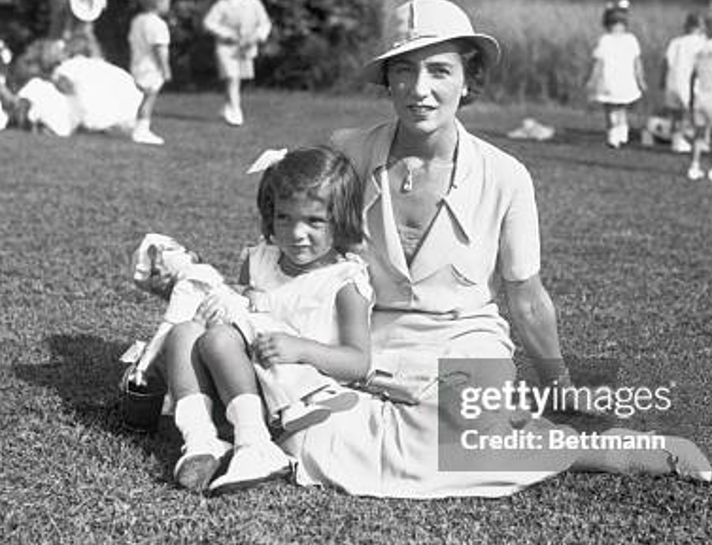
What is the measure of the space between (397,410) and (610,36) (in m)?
11.8

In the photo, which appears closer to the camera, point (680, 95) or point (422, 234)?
point (422, 234)

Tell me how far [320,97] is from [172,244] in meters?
14.7

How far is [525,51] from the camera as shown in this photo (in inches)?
732

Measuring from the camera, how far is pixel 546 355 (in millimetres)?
4372

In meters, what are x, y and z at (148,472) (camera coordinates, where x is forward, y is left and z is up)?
(4.06, 0.54, -0.52)

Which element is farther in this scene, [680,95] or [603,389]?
[680,95]

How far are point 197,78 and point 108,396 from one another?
15.6 m

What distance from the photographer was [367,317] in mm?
4197

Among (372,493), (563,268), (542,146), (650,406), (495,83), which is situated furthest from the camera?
(495,83)

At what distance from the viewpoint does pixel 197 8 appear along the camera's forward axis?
777 inches

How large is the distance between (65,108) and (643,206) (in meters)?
5.73

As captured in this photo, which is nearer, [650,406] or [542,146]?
[650,406]

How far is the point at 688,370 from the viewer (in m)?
5.38

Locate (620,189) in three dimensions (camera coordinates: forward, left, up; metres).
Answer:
(10.94, -1.83, 0.58)

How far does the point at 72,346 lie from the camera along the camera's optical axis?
547 cm

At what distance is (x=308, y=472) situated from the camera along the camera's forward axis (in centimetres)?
400

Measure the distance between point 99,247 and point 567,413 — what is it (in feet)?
12.0

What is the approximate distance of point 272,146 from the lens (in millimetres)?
13371

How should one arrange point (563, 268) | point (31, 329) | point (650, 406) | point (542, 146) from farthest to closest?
1. point (542, 146)
2. point (563, 268)
3. point (31, 329)
4. point (650, 406)

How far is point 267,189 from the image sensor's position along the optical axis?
4278 mm

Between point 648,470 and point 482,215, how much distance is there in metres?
0.81

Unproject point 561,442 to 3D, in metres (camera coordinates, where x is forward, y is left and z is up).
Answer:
(4.08, -0.53, -0.44)
